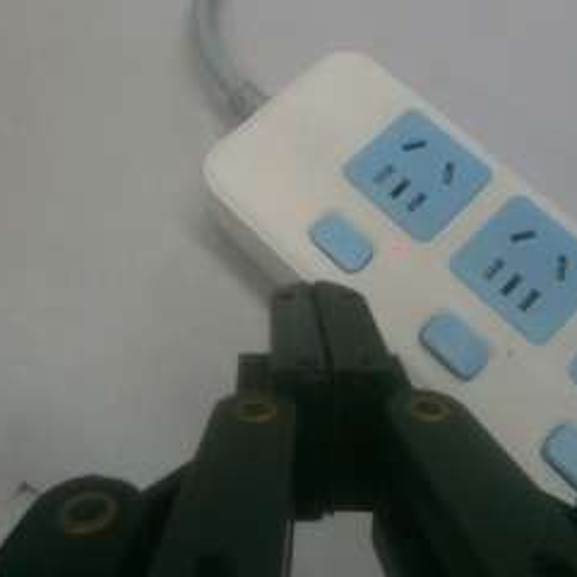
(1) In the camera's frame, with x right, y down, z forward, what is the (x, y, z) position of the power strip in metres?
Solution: (0.030, -0.026, 0.155)
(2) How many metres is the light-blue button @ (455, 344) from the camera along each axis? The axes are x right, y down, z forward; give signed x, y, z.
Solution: (0.051, 0.015, 0.141)
